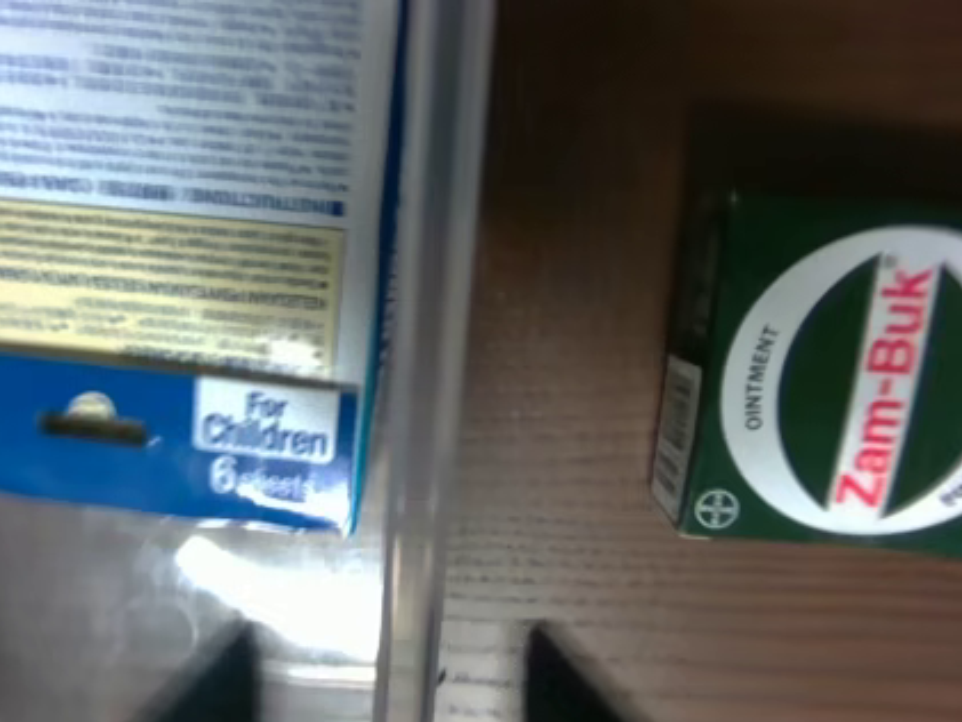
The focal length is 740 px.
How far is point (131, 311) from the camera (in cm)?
12.7
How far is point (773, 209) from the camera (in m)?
0.128
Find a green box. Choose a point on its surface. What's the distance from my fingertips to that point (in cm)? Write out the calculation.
Where the fingertips would meet: at (389, 680), depth ≈ 9.5 cm
Green box: at (878, 321), depth ≈ 12.8 cm
Forward = object depth - fingertip depth = 12.8 - 9.5 = 3.3 cm
Right of the fingertips ≈ 8.5 cm
Down from the fingertips ≈ -5.0 cm
Distance = √(forward² + right² + down²) = √(3.3² + 8.5² + (-5.0)²) = 10.4 cm
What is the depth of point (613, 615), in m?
0.174
